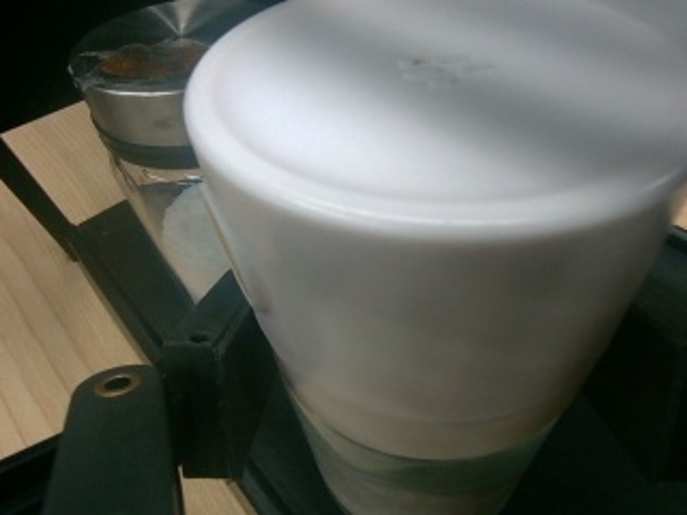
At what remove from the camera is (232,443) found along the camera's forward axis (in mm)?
73

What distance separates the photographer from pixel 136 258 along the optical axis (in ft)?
0.69

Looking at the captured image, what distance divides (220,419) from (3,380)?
16.4 centimetres

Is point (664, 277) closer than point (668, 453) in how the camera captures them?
No

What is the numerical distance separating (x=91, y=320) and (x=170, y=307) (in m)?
0.04

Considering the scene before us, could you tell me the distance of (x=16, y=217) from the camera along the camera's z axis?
0.839 feet

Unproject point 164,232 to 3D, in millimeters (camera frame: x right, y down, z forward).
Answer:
(-45, -6, 122)

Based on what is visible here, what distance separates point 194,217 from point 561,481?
13.0 centimetres

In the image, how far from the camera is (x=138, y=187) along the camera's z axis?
12.8 centimetres

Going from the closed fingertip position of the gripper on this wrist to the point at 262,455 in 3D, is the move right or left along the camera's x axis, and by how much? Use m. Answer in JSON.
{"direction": "left", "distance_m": 0.041}

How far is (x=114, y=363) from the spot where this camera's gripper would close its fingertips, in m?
0.14

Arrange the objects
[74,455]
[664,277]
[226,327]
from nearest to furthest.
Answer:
[74,455] → [226,327] → [664,277]

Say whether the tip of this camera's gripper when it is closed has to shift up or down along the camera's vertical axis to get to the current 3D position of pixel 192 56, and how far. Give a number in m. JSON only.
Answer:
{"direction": "up", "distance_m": 0.055}

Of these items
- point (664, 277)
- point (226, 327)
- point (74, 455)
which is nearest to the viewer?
point (74, 455)

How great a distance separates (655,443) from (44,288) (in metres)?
0.24

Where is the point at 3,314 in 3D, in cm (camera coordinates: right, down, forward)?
(-14.6, 2.4, 21.2)

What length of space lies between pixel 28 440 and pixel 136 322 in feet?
0.17

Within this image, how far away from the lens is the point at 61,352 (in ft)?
0.64

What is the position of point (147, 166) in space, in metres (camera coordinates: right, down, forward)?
(-0.048, -0.023, 0.120)

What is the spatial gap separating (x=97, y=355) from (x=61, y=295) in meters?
0.04

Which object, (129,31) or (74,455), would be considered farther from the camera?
(129,31)

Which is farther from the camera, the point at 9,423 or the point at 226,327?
the point at 9,423

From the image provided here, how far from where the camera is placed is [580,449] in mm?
134

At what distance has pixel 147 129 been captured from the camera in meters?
0.11

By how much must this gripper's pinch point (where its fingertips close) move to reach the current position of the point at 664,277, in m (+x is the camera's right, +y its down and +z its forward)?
(0.107, 0.001, 0.060)

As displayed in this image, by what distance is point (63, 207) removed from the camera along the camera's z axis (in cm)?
25.4

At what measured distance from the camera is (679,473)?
0.220ft
